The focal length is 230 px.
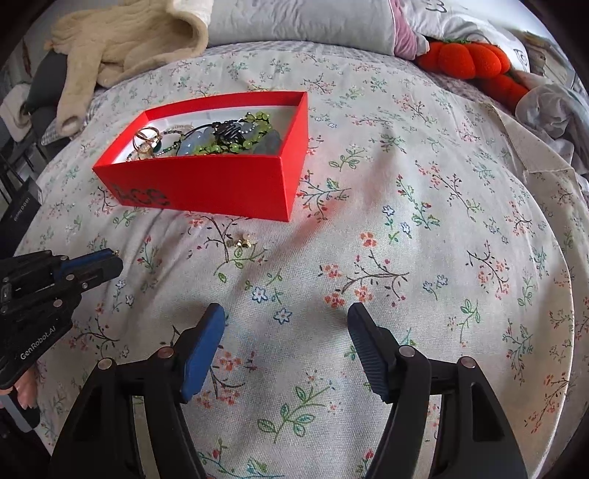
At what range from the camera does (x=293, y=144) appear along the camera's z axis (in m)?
0.132

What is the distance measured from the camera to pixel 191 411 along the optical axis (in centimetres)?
9.0

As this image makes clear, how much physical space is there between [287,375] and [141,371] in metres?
0.073

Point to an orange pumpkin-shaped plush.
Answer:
[468,59]

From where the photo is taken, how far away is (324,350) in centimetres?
11.3

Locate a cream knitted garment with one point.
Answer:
(122, 44)

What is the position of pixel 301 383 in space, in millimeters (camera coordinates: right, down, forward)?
(7, 70, 103)

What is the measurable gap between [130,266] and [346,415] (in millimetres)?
183

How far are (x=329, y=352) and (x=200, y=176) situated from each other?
0.424ft

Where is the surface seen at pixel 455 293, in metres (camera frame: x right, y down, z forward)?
(0.116, 0.031, 0.122)

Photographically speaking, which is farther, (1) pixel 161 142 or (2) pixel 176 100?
(2) pixel 176 100

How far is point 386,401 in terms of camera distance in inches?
2.38

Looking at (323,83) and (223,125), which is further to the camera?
(323,83)

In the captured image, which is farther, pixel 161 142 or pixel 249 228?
pixel 161 142

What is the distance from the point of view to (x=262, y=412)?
0.093m

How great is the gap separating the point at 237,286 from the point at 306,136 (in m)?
0.133

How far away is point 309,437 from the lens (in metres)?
0.085

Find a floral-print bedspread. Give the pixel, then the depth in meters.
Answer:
(423,220), 0.154 meters

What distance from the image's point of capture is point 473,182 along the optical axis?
0.174 metres

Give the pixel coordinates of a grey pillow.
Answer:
[302, 22]

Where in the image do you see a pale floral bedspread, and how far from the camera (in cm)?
(423, 258), 13.8 cm

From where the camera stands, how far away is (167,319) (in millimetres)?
120
